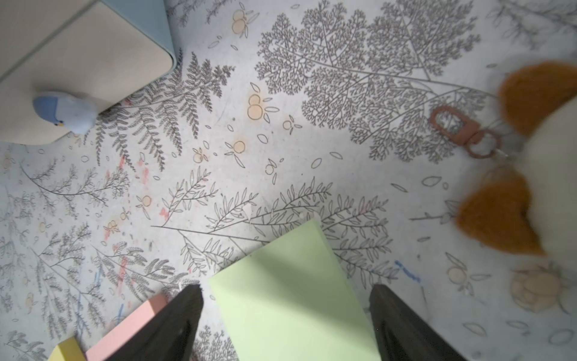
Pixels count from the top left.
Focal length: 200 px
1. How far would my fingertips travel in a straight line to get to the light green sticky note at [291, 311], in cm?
The light green sticky note at [291, 311] is 2.7 cm away.
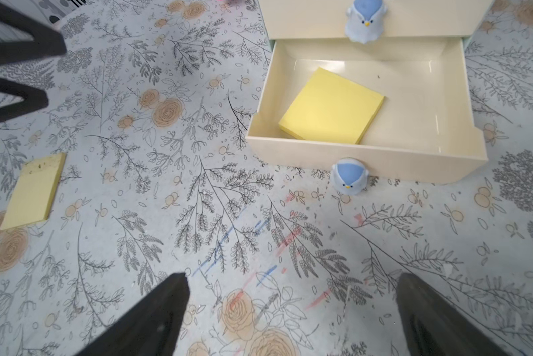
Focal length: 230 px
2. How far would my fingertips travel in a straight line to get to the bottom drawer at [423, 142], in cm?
The bottom drawer at [423, 142] is 17.7 cm away.
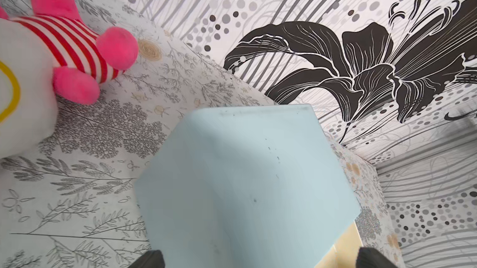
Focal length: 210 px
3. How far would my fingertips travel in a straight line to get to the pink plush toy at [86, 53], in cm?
The pink plush toy at [86, 53] is 25.3 cm away.
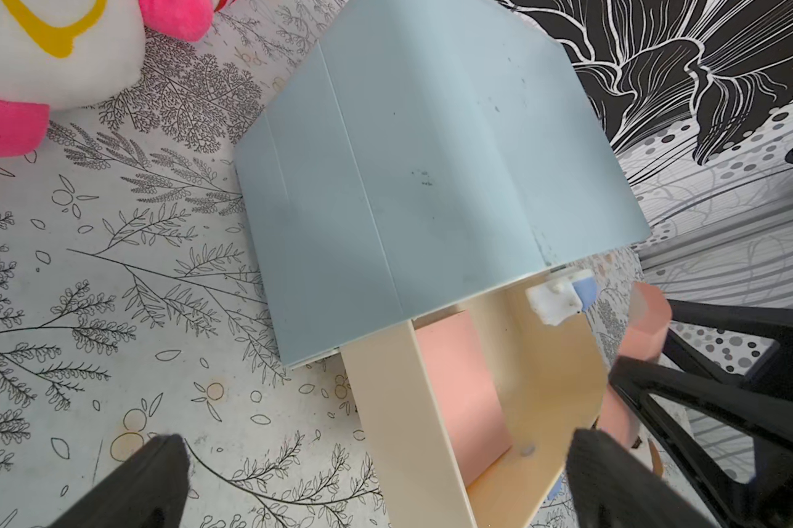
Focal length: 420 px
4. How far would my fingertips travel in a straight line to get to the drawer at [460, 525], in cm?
The drawer at [460, 525] is 9.5 cm away.
